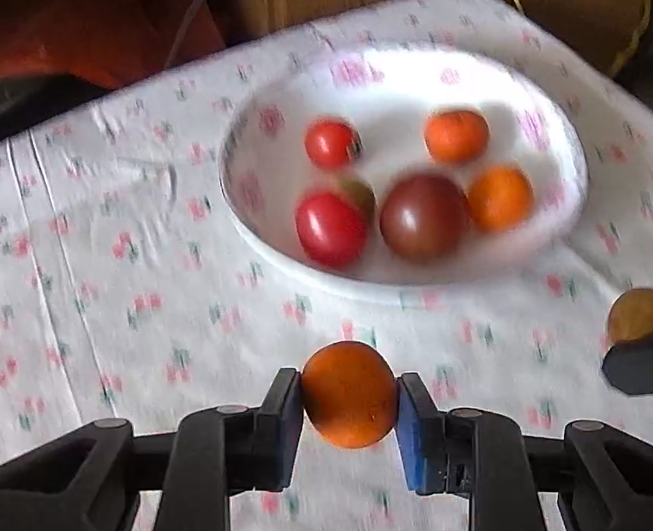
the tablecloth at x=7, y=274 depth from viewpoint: 26.8 centimetres
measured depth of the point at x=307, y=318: 25.1 centimetres
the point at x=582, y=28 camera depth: 50.2 centimetres
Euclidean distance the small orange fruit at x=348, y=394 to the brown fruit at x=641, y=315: 9.9 centimetres
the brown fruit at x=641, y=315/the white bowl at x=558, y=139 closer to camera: the brown fruit
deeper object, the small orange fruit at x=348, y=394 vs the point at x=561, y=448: the small orange fruit at x=348, y=394
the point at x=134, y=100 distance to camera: 33.8 centimetres
